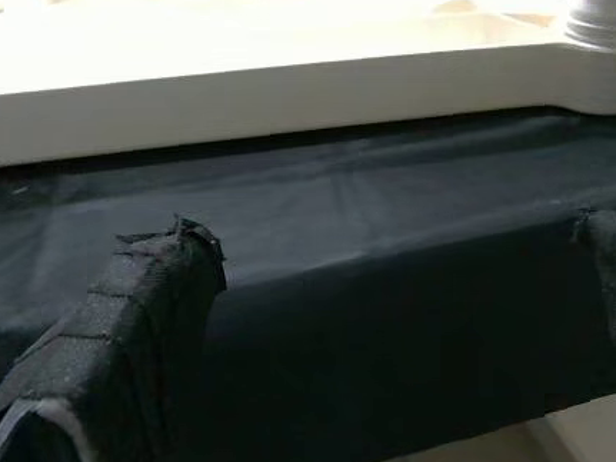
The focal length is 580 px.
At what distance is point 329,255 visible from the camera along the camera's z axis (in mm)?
206

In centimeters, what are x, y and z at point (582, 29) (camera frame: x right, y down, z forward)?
(12.2, -9.0, 24.0)

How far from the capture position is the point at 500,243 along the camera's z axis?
0.678 feet

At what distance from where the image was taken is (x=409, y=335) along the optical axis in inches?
8.49

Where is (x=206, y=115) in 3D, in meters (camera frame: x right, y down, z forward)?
(-0.045, -0.051, 0.258)

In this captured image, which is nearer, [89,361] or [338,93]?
[89,361]

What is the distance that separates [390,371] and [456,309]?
0.035 meters

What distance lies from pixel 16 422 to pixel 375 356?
16.7cm

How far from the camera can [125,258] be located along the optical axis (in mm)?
86

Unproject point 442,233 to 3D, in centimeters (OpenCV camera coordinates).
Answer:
(5.0, 0.1, 21.0)

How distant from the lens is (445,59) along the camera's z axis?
0.253 metres

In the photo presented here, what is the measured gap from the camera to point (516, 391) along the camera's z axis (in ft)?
0.791

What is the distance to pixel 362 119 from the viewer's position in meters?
0.270

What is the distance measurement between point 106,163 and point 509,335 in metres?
0.191

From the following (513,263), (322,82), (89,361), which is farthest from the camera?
(322,82)

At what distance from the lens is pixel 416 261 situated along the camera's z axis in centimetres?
20.4

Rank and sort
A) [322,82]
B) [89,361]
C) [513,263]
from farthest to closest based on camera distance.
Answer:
1. [322,82]
2. [513,263]
3. [89,361]

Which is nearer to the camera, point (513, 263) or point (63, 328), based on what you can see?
point (63, 328)

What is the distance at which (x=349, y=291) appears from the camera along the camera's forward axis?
0.202m

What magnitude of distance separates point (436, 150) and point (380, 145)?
0.026 metres

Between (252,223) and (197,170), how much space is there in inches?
1.92

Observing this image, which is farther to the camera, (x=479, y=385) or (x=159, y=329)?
(x=479, y=385)

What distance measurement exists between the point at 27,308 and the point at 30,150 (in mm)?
88
